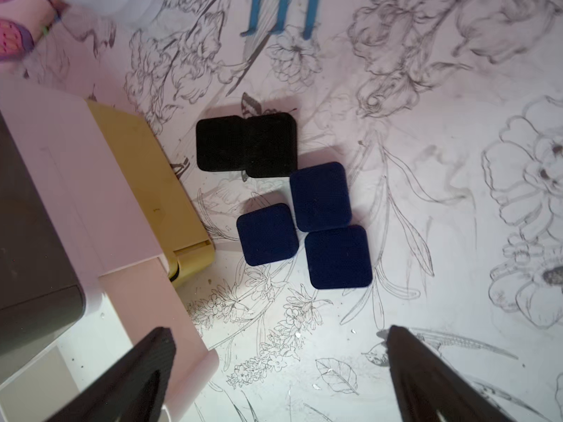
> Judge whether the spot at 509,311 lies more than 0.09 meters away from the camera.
yes
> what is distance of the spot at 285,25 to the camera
around 24.1 centimeters
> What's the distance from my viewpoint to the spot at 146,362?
around 7.9 centimeters
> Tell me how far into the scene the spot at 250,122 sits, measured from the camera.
around 23.8 centimeters
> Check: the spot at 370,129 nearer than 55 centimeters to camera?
yes
